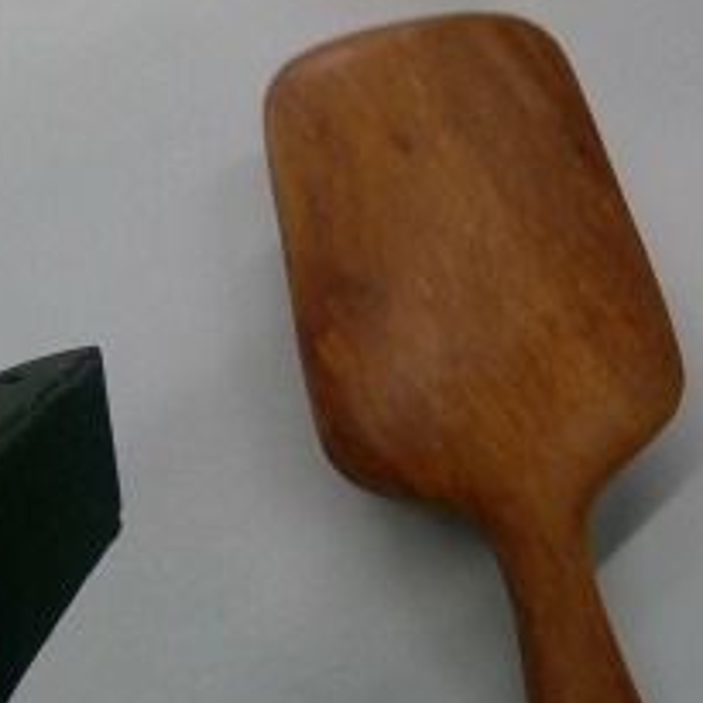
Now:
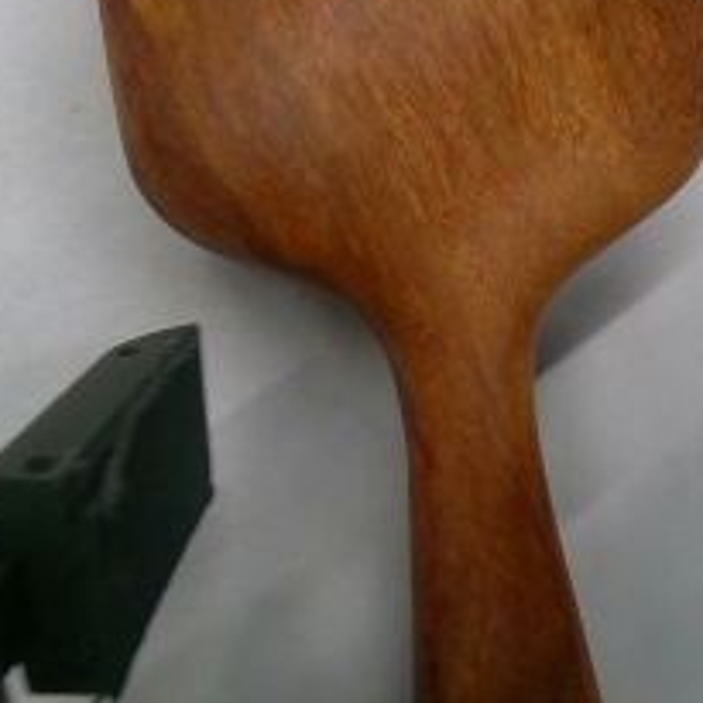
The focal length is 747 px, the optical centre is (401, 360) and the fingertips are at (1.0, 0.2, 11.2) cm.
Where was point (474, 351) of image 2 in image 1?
[546, 540]
